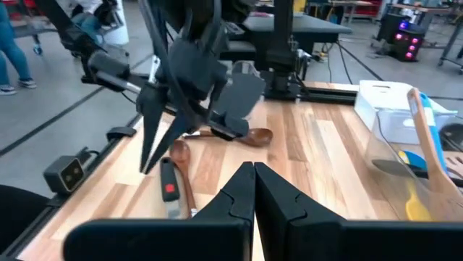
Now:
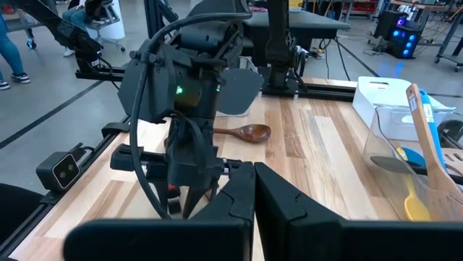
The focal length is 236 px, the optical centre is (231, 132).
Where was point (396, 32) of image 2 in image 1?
[399, 36]
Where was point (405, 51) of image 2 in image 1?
[408, 54]
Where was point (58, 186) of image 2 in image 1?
[64, 189]
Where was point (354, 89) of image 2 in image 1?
[355, 93]
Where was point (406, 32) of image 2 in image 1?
[409, 35]
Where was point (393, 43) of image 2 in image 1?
[396, 47]
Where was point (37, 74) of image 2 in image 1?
[43, 79]
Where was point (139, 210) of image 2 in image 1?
[143, 212]
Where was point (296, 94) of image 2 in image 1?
[298, 98]
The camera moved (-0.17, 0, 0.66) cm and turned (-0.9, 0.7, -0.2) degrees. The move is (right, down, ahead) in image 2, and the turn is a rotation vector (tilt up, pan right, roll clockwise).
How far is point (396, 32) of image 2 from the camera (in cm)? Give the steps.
Match in image 1: (399, 36)
Lens distortion: small
With the camera's turn undone = (399, 36) rotated by (0.9, -0.7, 0.2) degrees = (396, 33)
Parallax in y = 33 - 32 = 1 px, too small to triangulate
Estimated depth ~ 430.3 cm
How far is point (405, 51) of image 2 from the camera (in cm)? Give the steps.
Match in image 1: (408, 54)
Lens distortion: small
With the camera's turn undone = (408, 54) rotated by (0.9, -0.7, 0.2) degrees = (405, 51)
Parallax in x = 405 - 405 = 0 px, too small to triangulate
Estimated depth ~ 417.4 cm
